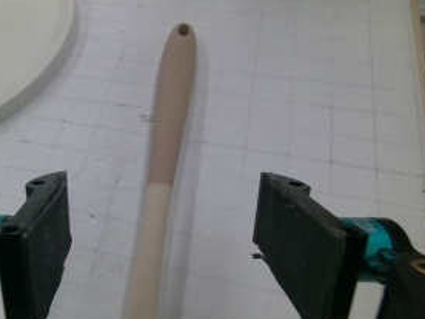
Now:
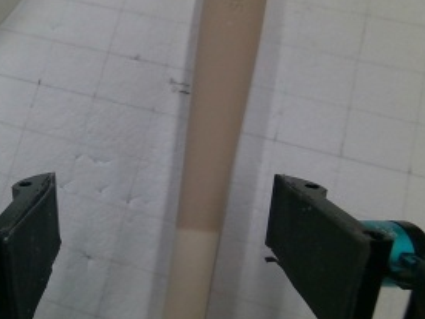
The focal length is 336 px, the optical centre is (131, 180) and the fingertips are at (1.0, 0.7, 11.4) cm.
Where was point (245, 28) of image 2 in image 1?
[182, 83]
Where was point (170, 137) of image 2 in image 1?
[143, 145]
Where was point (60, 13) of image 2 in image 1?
[76, 84]
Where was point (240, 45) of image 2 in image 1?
[180, 92]
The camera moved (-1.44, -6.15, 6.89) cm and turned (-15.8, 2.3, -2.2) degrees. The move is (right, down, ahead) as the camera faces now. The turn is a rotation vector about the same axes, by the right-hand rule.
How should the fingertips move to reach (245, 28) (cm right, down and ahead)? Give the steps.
In image 1: (182, 83)
Lens distortion: small
Corrected for the turn = (182, 83) rotated by (15.8, -2.3, 2.2) degrees = (180, -26)
Shift in x = 180 - 245 = -65 px
Pixels from centre = 180 - 131 = 49 px
Depth = (focal length × move right - pixels from centre × move ahead) / shift = (336 × (-1.44) - 49 × 6.89) / (-65) = (-483.84 - 337.61) / (-65) = -821.45 / (-65) = 12.6 cm
Right of the camera = (x - centre x) × depth / focal length = (245 - 131) × 12.6 / 336 = 4.3 cm
Down from the camera = (y - centre y) × depth / focal length = (28 - 180) × 12.6 / 336 = -5.7 cm
Offset = (right, down, depth) - fingertips = (4.3, -5.7, 12.6) - (1.0, 0.7, 11.4) = (3.3, -6.4, 1.2) cm
Would the fingertips close on that exact spot? no
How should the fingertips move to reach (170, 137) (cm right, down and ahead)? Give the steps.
In image 1: (143, 145)
Lens distortion: small
Corrected for the turn = (143, 145) rotated by (15.8, -2.3, 2.2) degrees = (133, 46)
Shift in y = 46 - 137 = -91 px
Pixels from centre = 46 - 180 = -134 px
Depth = (focal length × move down - pixels from centre × move ahead) / shift = (336 × (-6.15) - (-134) × 6.89) / (-91) = (-2066.4 - (-923.26)) / (-91) = -1143.14 / (-91) = 12.6 cm
Right of the camera = (x - centre x) × depth / focal length = (170 - 131) × 12.6 / 336 = 1.5 cm
Down from the camera = (y - centre y) × depth / focal length = (137 - 180) × 12.6 / 336 = -1.6 cm
Offset = (right, down, depth) - fingertips = (1.5, -1.6, 12.6) - (1.0, 0.7, 11.4) = (0.5, -2.3, 1.2) cm
Would the fingertips close on that exact spot? no
